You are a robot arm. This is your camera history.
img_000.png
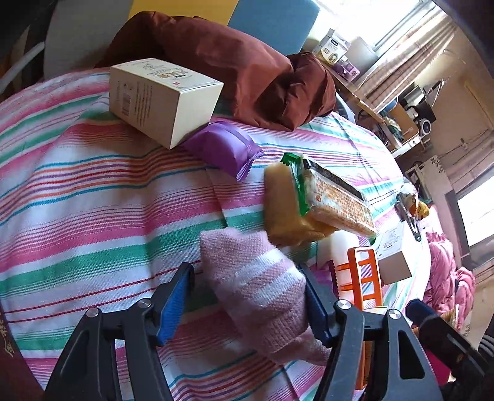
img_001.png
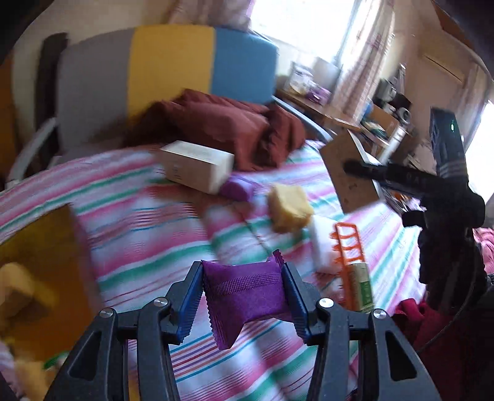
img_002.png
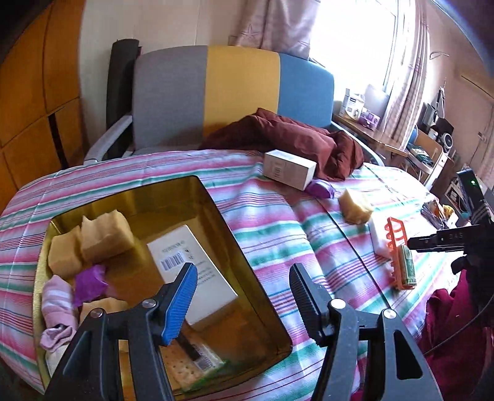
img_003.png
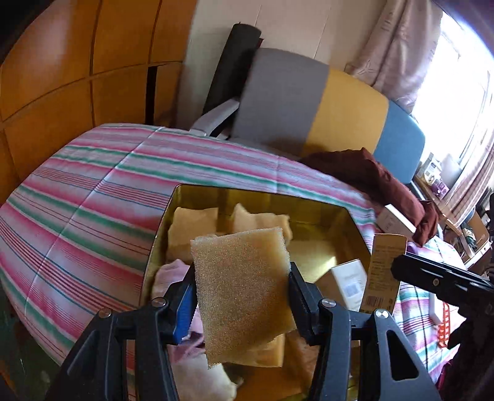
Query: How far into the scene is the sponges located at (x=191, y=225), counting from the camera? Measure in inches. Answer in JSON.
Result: {"value_in": 8.5}
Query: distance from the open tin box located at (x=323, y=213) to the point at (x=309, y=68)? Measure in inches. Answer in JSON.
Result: {"value_in": 33.0}
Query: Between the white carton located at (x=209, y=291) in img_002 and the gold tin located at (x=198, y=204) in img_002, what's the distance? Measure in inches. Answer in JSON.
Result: {"value_in": 7.1}
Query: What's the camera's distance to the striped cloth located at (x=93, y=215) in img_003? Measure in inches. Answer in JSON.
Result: {"value_in": 8.9}
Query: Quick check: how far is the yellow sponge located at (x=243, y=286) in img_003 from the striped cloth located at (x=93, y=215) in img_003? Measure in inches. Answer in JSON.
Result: {"value_in": 10.6}
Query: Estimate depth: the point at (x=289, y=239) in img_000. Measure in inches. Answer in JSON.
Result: {"value_in": 5.8}
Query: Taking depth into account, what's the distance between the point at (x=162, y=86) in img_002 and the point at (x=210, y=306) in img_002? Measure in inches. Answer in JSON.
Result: {"value_in": 38.2}
